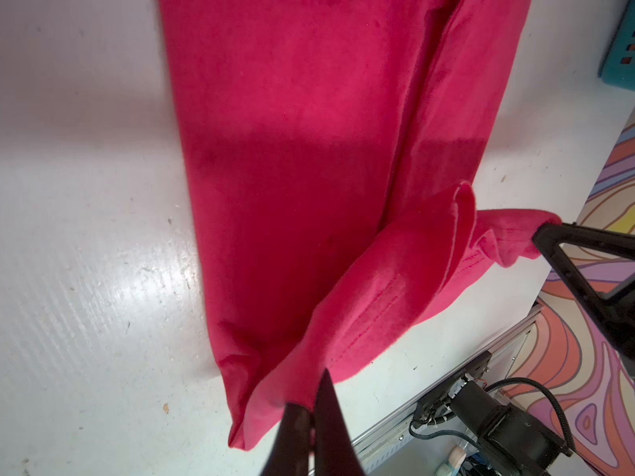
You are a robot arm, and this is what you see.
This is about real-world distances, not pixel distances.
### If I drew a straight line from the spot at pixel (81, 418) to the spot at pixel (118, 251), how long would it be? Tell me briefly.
Around 99 millimetres.

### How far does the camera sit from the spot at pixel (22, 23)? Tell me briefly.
80 millimetres or so.

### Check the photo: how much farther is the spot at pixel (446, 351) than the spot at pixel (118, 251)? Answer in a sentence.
The spot at pixel (446, 351) is farther by 288 millimetres.

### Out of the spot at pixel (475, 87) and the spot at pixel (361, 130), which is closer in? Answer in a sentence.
It looks like the spot at pixel (361, 130) is nearer.

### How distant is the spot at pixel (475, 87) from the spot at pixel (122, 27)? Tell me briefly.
Roughly 198 millimetres in a straight line.

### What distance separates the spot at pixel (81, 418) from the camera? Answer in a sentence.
That's 145 millimetres.

